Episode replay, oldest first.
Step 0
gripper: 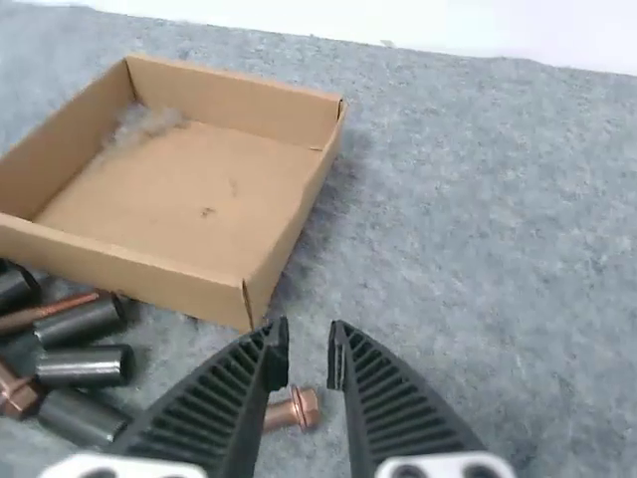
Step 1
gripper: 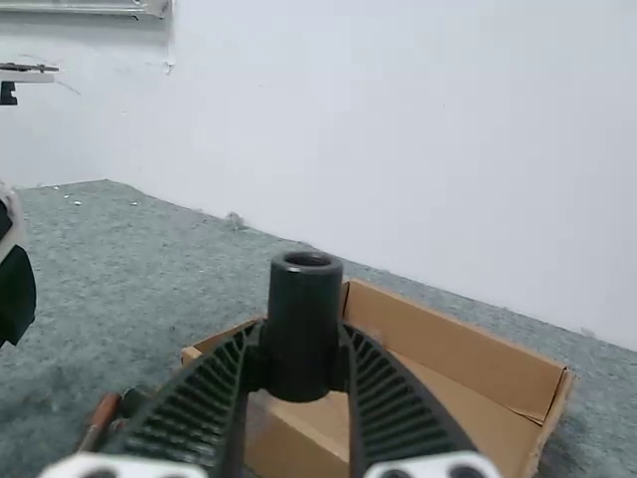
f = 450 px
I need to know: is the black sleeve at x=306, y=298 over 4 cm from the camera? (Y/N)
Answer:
Y.
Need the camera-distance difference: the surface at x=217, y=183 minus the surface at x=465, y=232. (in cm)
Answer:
Approx. 15.1 cm.
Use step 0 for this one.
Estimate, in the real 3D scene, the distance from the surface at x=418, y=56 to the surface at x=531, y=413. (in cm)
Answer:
Approx. 31.7 cm.
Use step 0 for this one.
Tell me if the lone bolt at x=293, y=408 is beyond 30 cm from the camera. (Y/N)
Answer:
N.
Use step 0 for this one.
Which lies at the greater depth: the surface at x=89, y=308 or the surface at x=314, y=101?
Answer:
The surface at x=314, y=101.
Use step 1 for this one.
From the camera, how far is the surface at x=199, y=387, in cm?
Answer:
Approx. 9.1 cm.
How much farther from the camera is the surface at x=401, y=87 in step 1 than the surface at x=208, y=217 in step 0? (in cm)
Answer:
18.4 cm.
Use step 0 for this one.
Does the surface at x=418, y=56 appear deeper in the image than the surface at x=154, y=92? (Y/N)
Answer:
Y.
